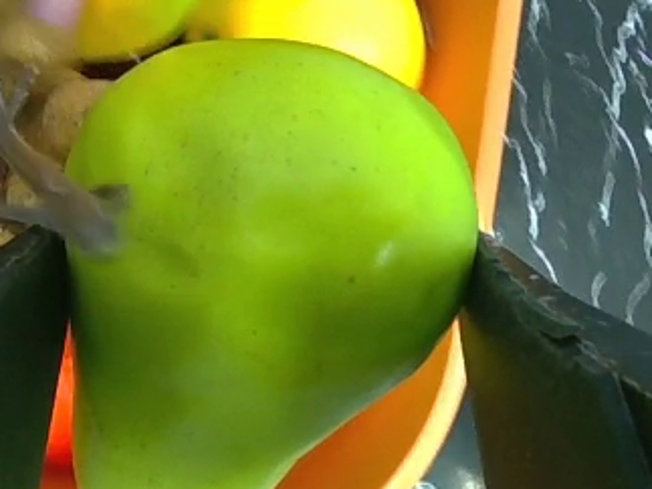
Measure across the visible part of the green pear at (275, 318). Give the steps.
Physical size: about 7.6 cm
Opposite edges: (268, 40), (280, 481)
Size in pixels = sqrt((280 - 268)^2 + (481 - 40)^2) = 441 px
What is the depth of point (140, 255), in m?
0.113
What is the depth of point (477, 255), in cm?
12.8
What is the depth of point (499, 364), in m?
0.099
